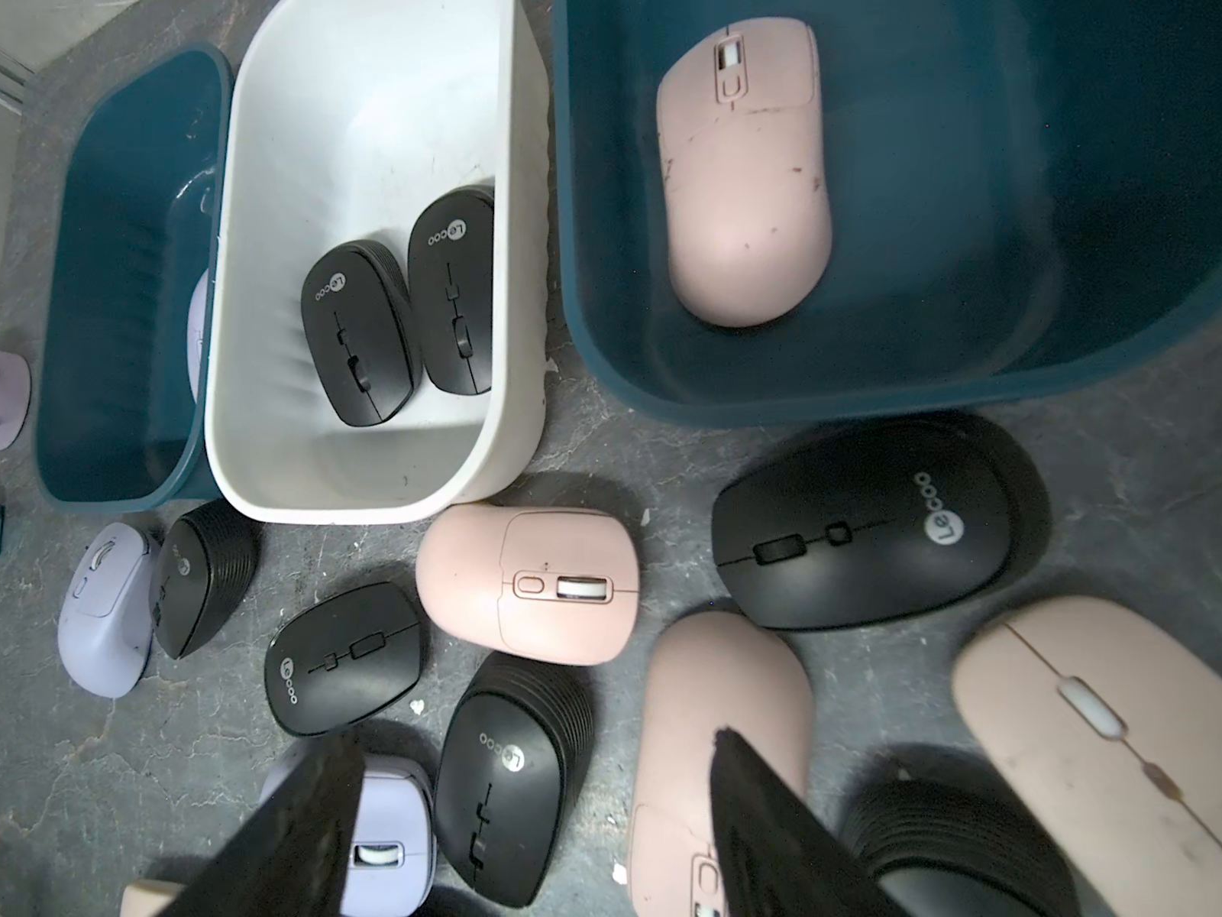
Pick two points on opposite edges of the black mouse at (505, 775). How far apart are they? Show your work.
True span: about 5.8 cm
Edge pixels: (441, 754), (575, 799)
Span in pixels = sqrt((575 - 441)^2 + (799 - 754)^2) = 141 px
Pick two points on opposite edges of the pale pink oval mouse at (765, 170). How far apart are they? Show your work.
True span: about 5.5 cm
Edge pixels: (663, 179), (823, 166)
Span in pixels = sqrt((823 - 663)^2 + (179 - 166)^2) = 161 px
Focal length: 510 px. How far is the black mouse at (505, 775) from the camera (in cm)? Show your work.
Distance from the camera = focal length * true span / span in pixels = 510 * 5.8 / 141 = 21.0 cm
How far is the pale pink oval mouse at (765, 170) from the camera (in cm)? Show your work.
Distance from the camera = focal length * true span / span in pixels = 510 * 5.5 / 161 = 17.4 cm
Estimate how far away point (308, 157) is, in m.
0.293
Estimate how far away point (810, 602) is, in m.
0.172
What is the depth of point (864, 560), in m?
0.162
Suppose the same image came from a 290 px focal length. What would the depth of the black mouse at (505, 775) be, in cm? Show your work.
Distance from the camera = focal length * true span / span in pixels = 290 * 5.8 / 141 = 11.9 cm
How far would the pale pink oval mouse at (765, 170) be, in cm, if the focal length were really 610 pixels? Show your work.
Distance from the camera = focal length * true span / span in pixels = 610 * 5.5 / 161 = 20.8 cm
